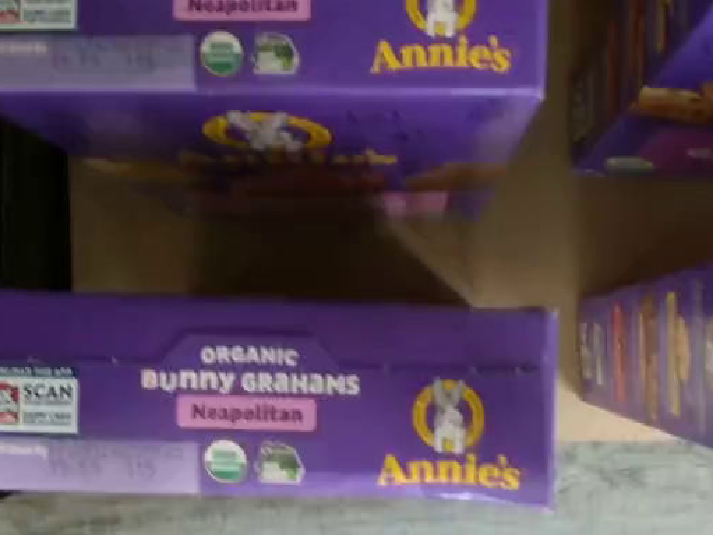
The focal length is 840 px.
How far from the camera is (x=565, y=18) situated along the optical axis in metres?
0.40

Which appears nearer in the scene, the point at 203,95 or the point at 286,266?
the point at 203,95

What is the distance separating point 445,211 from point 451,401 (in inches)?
6.88

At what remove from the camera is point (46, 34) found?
0.655ft

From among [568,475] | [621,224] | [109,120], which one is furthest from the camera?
[568,475]

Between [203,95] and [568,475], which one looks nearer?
[203,95]

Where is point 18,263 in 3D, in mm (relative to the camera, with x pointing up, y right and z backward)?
(2, -141, -353)

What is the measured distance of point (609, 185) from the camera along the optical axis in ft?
1.27

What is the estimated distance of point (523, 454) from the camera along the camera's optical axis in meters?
0.18

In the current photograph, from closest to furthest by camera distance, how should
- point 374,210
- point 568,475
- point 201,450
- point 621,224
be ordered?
point 201,450 < point 374,210 < point 621,224 < point 568,475

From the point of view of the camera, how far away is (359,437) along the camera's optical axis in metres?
0.18

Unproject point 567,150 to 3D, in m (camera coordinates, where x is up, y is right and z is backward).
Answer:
(0.054, 0.097, -0.393)

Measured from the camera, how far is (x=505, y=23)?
19.3 cm

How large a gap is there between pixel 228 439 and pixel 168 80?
3.31 inches

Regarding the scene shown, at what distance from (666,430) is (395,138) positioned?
0.12 metres

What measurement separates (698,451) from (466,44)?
0.32m

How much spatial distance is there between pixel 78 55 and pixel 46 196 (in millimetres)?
200

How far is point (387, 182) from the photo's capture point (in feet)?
0.95

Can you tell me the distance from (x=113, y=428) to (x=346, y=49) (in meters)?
0.10

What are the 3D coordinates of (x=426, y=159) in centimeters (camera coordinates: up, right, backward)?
(3.3, 2.1, -25.7)

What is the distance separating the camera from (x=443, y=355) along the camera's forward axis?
18.6 centimetres

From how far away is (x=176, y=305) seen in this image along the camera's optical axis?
191 millimetres

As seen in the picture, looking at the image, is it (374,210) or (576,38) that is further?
(576,38)
